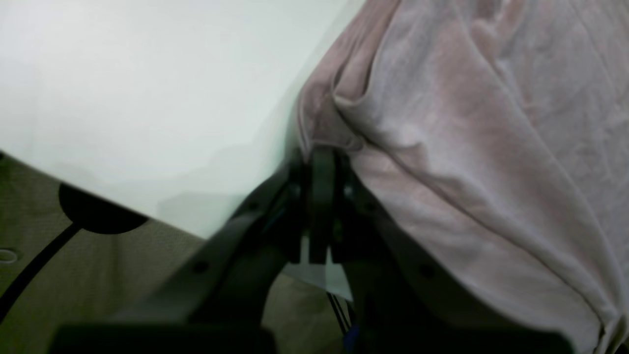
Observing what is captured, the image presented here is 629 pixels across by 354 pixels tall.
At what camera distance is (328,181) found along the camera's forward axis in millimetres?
96

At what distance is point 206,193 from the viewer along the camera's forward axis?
12.4cm

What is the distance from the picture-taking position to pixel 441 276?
0.200ft

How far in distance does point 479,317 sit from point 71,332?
0.227 ft

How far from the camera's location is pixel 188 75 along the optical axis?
0.367 feet

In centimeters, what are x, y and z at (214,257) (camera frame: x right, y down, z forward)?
(-2.5, 1.9, 6.5)

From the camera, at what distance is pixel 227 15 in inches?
4.41

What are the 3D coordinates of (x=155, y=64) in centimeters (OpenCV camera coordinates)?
(-6.6, -4.7, 10.7)

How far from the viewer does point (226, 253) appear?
0.215ft

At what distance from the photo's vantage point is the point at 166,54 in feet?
0.354

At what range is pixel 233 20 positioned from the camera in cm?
11.3

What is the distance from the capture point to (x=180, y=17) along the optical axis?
107mm

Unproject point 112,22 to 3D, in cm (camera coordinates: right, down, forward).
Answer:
(-7.9, -6.0, 10.0)

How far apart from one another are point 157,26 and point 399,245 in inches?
4.76
